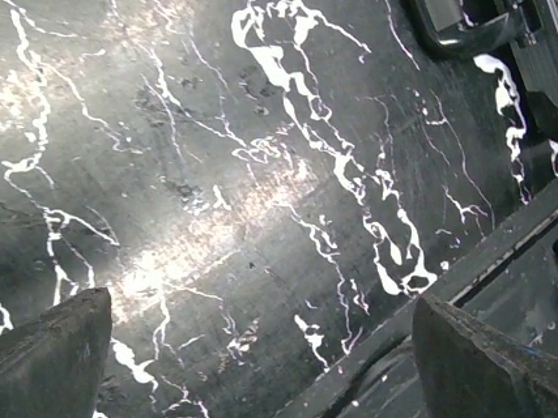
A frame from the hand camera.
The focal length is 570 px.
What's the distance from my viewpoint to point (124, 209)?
11.9 inches
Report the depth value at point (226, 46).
12.7 inches
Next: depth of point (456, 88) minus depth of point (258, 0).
2.4 inches
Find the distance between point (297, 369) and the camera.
13.8 inches
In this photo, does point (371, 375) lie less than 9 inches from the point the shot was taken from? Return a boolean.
false
